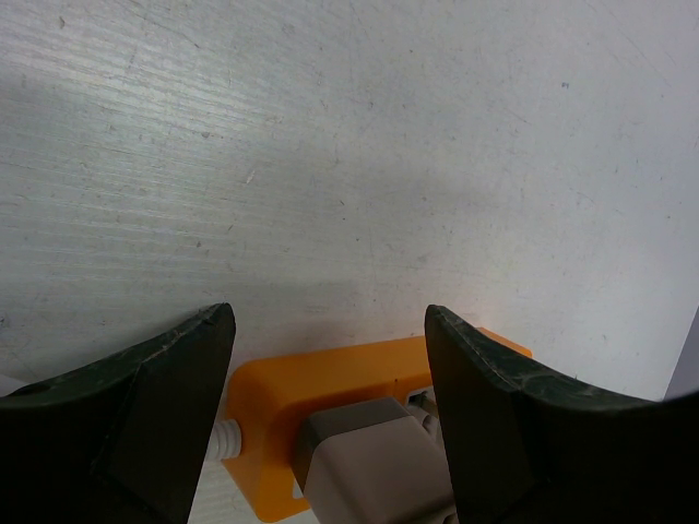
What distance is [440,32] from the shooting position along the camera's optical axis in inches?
6.81

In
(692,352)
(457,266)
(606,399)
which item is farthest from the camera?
(692,352)

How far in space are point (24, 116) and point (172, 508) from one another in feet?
0.337

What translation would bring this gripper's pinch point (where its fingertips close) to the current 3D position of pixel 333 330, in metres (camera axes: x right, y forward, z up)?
(0.002, 0.034, -0.011)

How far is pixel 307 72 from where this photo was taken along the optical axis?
14.5cm

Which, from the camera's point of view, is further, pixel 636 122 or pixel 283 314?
pixel 636 122

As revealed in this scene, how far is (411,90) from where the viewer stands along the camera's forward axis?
0.172 meters

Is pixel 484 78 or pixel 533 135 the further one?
pixel 533 135

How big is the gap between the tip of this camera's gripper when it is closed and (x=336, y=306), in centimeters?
3.1

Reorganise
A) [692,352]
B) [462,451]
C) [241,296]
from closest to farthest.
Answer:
[462,451] < [241,296] < [692,352]

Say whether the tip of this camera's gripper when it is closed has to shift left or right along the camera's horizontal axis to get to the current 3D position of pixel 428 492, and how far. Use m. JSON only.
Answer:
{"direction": "right", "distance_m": 0.029}

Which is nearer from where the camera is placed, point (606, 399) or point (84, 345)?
point (606, 399)

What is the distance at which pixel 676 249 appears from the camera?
40.3cm

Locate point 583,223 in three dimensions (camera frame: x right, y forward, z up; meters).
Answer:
(0.163, 0.285, 0.029)

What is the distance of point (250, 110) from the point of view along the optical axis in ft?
0.451

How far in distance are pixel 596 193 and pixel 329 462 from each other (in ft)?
0.851

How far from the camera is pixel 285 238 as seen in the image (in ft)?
0.518

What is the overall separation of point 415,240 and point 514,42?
0.105 metres

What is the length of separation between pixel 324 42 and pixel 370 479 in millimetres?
139

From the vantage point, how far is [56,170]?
112 millimetres

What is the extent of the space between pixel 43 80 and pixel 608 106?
0.293 meters

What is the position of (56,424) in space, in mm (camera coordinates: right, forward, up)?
(-41, 61, -23)

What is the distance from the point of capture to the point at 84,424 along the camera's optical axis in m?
0.068

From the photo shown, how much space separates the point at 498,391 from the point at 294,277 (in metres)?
0.100

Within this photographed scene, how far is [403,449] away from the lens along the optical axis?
0.131 metres

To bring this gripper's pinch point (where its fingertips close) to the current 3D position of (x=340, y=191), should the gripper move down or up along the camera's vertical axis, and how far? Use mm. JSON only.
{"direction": "up", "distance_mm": 46}

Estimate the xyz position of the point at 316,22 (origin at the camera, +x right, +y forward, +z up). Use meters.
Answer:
(-0.008, 0.142, 0.081)
